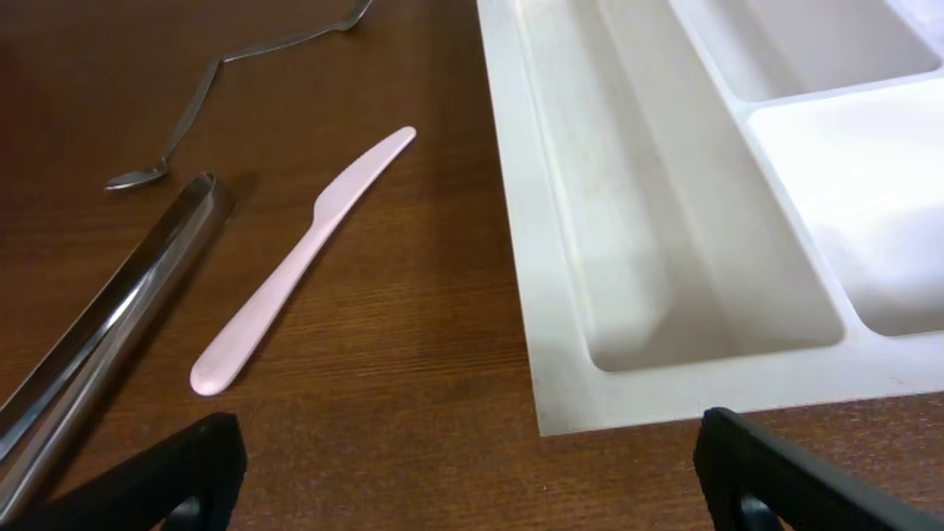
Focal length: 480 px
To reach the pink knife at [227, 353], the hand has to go left.
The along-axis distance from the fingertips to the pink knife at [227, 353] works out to 10.8 centimeters.
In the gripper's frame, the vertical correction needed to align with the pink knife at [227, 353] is 5.9 centimeters down.
